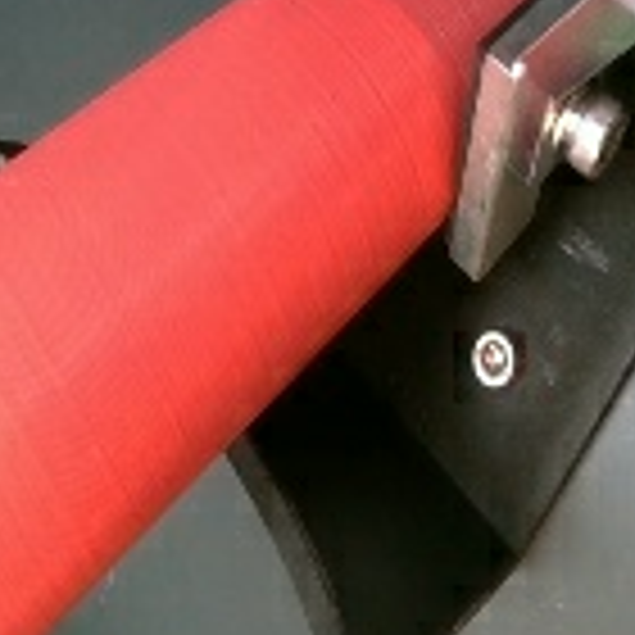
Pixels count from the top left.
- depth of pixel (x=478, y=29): 132 mm
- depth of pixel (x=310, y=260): 119 mm
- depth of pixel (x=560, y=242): 151 mm
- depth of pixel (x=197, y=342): 109 mm
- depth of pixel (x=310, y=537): 123 mm
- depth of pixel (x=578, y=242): 149 mm
